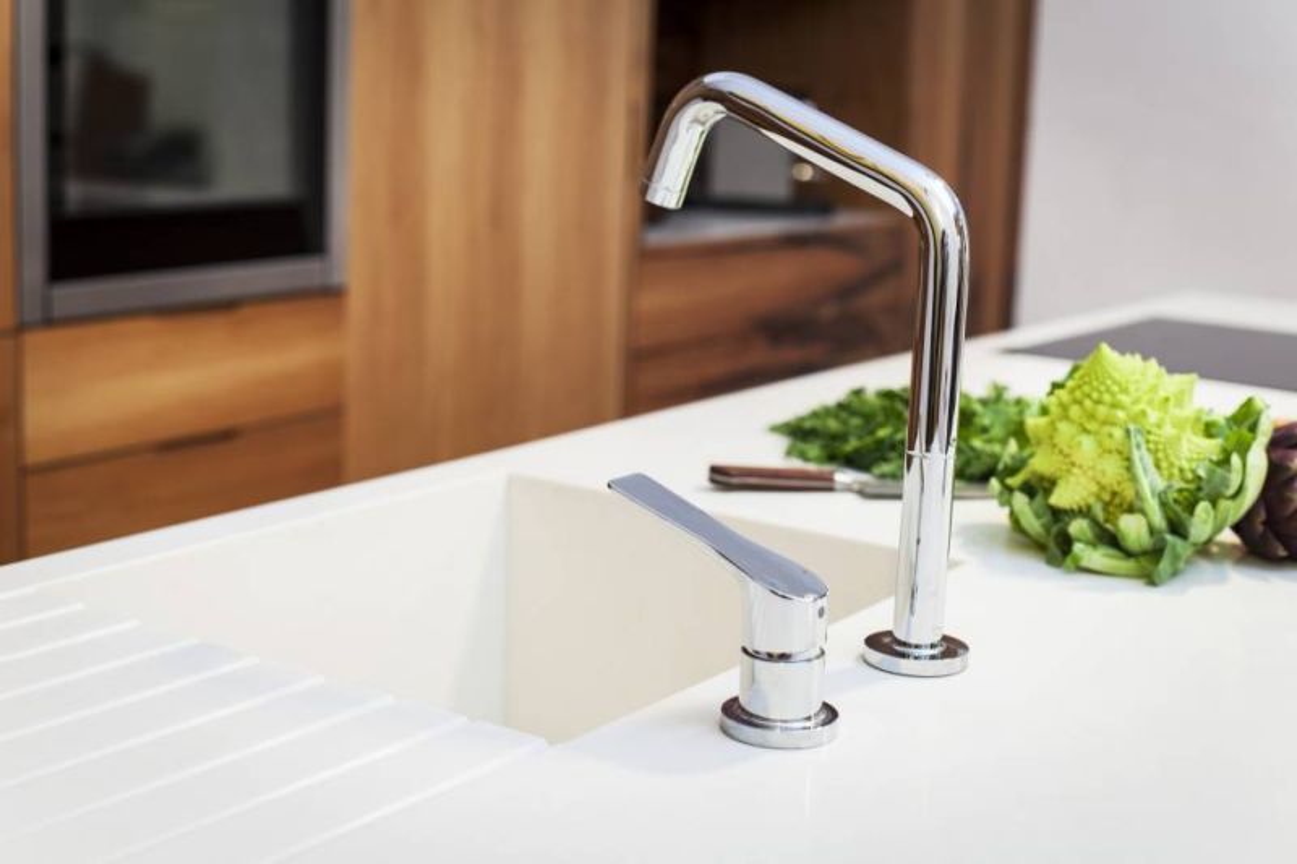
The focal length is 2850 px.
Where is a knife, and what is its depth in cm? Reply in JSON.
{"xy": [819, 482], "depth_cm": 187.9}
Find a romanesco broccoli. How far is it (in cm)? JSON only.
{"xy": [1103, 436], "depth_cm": 167.9}
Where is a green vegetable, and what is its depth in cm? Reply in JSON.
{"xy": [1132, 469], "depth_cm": 166.1}
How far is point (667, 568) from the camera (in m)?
1.833
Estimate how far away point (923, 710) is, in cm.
146.4
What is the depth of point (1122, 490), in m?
1.677
